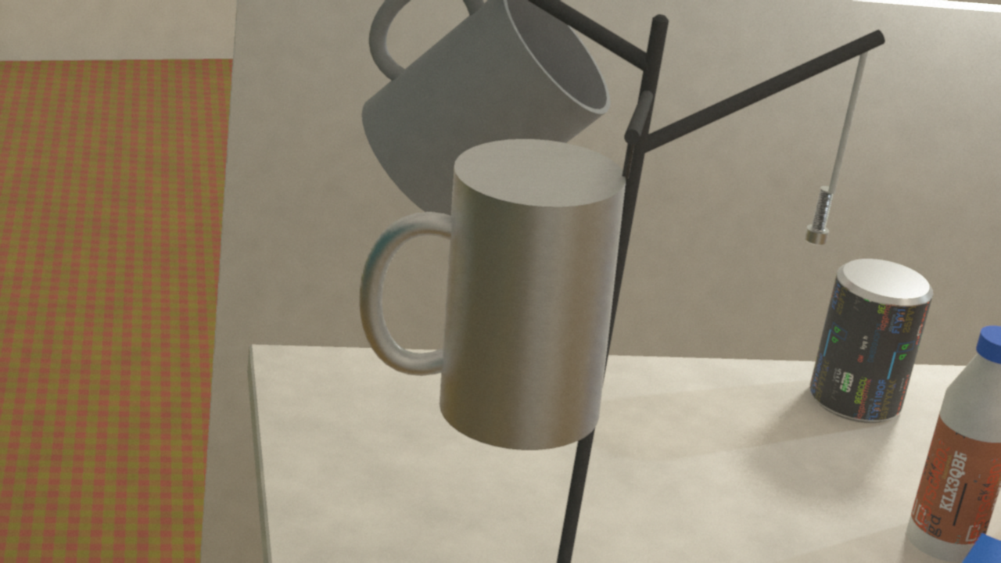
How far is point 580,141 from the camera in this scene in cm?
159.9

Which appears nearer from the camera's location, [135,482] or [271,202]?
[271,202]

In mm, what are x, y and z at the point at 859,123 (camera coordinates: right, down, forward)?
(340, -150, 1640)

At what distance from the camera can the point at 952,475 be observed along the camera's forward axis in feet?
3.813

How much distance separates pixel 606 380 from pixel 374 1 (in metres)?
0.403

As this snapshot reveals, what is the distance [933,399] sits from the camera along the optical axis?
4.576 ft

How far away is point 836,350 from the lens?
133.1 centimetres

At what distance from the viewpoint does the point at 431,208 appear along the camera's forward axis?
0.961 meters

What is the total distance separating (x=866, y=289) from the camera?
4.277 feet

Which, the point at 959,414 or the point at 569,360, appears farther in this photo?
the point at 959,414

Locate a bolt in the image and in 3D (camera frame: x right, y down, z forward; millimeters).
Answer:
(817,227), at (177, -30, 967)

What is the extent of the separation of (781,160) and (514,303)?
0.991 meters

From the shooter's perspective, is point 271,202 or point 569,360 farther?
point 271,202

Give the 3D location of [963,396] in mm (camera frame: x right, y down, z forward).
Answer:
(306, 76, 1146)

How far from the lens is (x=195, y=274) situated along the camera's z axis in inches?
120.06

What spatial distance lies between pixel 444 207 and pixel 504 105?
0.074 m

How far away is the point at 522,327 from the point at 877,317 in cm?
66.1

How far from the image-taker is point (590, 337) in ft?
2.346
